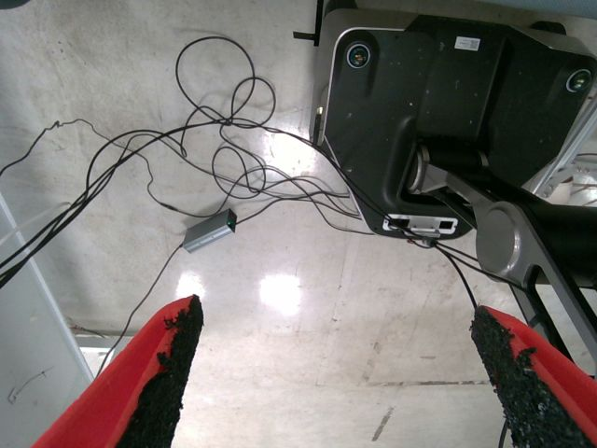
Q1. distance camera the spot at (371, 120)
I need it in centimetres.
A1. 84.8 cm.

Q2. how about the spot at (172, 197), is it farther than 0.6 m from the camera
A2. Yes.

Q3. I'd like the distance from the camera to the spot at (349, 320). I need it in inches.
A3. 72.4 in.

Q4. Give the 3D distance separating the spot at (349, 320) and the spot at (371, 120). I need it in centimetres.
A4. 122.8 cm.

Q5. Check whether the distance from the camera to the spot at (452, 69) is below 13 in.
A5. No.

